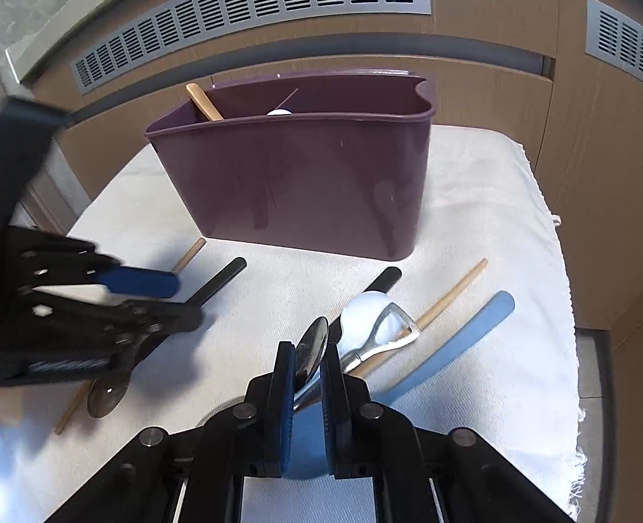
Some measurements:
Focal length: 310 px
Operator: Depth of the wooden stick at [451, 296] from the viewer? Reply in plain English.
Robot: The distance between the camera and the wooden stick at [451, 296] comes out to 0.17 m.
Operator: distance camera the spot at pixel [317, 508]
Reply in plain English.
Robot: In this image, the depth of the spot at pixel [317, 508] is roughly 0.11 m.
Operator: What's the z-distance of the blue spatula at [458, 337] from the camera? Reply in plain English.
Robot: Relative to the camera, the blue spatula at [458, 337] sits at a depth of 0.15 m.
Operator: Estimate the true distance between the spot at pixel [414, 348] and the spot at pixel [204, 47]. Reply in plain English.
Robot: The distance separating the spot at pixel [414, 348] and the spot at pixel [204, 47] is roughly 0.42 m.
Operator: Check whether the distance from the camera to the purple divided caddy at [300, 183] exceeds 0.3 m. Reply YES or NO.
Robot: NO
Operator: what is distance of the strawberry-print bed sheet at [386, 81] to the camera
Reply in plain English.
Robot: I can't spot any strawberry-print bed sheet.
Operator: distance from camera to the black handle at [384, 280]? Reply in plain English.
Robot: The black handle at [384, 280] sits 0.19 m from the camera.
